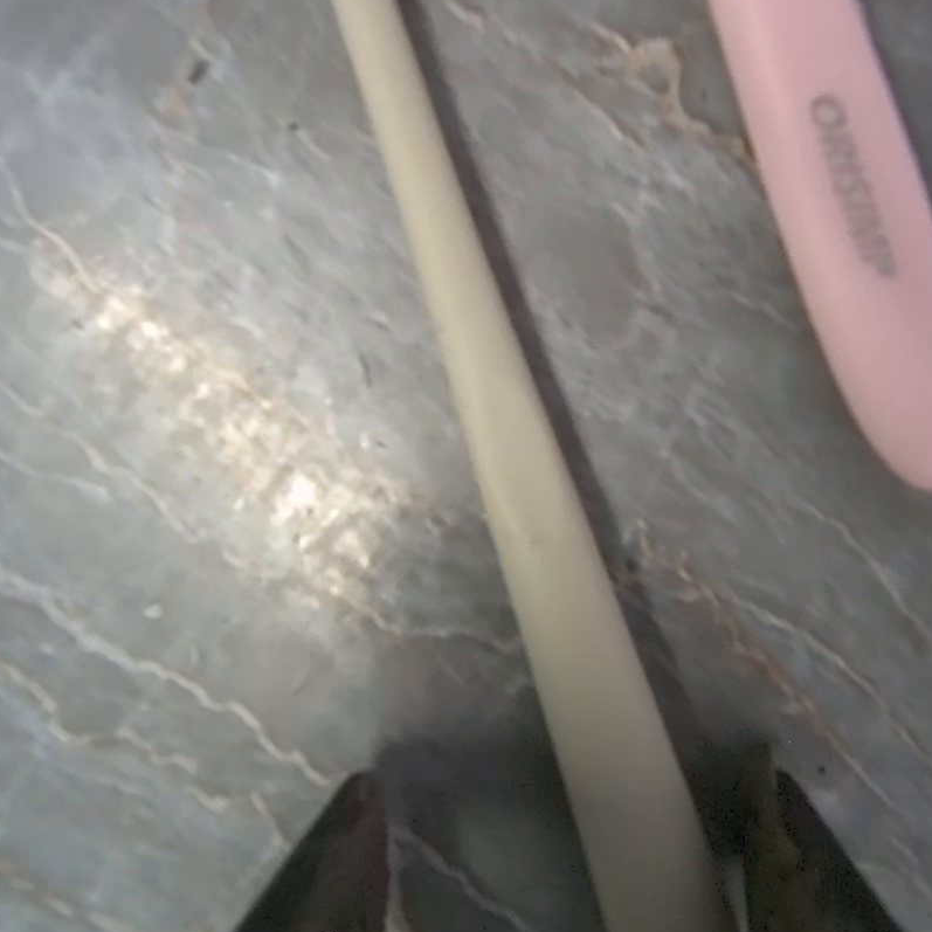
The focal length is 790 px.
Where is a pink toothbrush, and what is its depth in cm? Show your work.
Location: (853, 213)
Edges: (740, 105), (878, 60)
Size in the image = √((878 - 740)² + (105 - 60)²) = 145 px
Real size ≈ 1.4 cm
Distance = focal length × real size / size in the image = 790 × 1.4 / 145 = 7.6 cm
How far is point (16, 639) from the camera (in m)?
0.10
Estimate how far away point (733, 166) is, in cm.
8.9
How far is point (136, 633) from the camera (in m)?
0.10
